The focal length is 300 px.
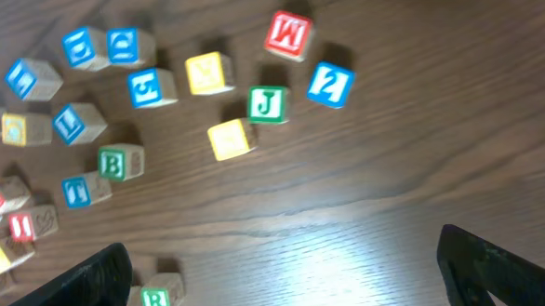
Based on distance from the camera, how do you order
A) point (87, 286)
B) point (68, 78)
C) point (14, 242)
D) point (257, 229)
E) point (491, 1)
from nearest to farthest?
1. point (87, 286)
2. point (491, 1)
3. point (257, 229)
4. point (68, 78)
5. point (14, 242)

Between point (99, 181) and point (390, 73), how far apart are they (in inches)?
11.99

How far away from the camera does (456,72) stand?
243 mm

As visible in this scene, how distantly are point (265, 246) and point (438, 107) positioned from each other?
0.667 ft

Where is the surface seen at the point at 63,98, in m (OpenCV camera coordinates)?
(-0.228, -0.060, 0.327)

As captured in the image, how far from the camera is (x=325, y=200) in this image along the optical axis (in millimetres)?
282

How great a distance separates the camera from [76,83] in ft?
1.05

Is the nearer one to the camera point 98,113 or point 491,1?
point 491,1

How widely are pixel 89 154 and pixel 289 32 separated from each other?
0.831ft

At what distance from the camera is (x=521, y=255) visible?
25.2 cm

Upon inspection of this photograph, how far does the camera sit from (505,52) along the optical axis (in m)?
0.23

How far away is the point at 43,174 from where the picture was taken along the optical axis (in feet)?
1.14

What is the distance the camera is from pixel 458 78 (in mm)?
243

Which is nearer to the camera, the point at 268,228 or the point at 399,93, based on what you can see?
the point at 399,93

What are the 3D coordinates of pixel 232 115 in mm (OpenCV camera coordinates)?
(-39, -36, 289)

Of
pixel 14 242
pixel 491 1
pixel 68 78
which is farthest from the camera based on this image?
pixel 14 242

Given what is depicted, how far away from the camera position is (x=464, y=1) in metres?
0.23

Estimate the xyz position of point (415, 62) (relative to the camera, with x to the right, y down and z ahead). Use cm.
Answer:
(11.9, -7.5, 24.8)

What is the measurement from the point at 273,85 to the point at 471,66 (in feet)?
0.54

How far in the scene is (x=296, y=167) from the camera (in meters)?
0.28

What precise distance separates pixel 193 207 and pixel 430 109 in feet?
0.79

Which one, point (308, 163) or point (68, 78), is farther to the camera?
point (68, 78)

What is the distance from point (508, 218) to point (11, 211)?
20.78 inches
